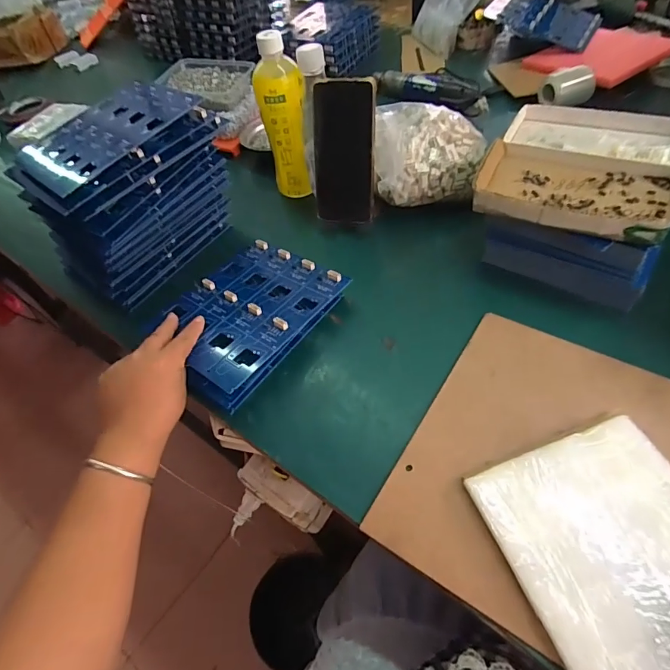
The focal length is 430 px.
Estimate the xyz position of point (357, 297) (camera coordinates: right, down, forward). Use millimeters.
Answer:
(27, -46, 524)

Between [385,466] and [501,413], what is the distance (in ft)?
0.394

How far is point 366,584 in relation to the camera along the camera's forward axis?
1.512 feet

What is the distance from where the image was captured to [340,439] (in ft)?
1.334

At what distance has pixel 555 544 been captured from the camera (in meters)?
0.318

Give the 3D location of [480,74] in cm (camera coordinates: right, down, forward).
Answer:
(29.6, -53.0, 87.1)

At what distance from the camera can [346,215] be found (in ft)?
1.906

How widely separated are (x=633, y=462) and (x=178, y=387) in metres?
0.403

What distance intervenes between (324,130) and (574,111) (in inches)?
12.48

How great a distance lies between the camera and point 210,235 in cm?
61.1

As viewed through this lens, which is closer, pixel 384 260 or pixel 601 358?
pixel 601 358

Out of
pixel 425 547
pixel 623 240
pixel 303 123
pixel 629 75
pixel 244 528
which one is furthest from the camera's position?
pixel 244 528

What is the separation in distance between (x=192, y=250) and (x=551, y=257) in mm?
456

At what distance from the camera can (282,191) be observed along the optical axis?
2.128ft

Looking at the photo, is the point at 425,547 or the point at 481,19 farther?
the point at 481,19

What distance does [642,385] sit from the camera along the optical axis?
1.315 ft

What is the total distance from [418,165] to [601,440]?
0.377 meters

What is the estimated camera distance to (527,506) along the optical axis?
13.21 inches

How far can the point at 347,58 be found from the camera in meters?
0.860

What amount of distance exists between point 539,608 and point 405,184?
464mm

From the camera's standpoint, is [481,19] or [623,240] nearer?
[623,240]

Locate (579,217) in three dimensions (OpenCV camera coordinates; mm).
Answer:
(239, -115, 418)

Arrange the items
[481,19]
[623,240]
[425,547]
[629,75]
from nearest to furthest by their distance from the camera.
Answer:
[425,547], [623,240], [629,75], [481,19]
